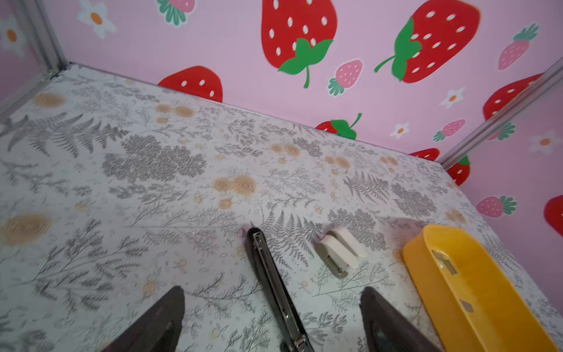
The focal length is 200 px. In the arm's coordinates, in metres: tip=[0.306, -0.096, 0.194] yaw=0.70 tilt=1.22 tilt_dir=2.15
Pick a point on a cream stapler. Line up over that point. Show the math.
Cream stapler: pixel (339, 248)
Going straight down, the gripper lands at: (222, 343)
Error right in the image ≈ 0.161 m
Error up in the image ≈ 0.112 m
Image right, in the arm's axes = (cos(yaw), sin(yaw)) = (cos(0.70), sin(0.70)) = (0.765, 0.644)
Image up, in the arm's axes = (-sin(yaw), cos(yaw)) = (-0.644, 0.765)
Move = error right · image right + error up · image up = 0.161 · (0.765, 0.644) + 0.112 · (-0.644, 0.765) = (0.051, 0.189) m
New position = tip + move = (0.306, -0.096) + (0.051, 0.189) = (0.357, 0.093) m
Length of the move = √(0.051² + 0.189²) = 0.196 m
Already lined up (within 0.02 m)? 0.196 ≥ 0.02, so no
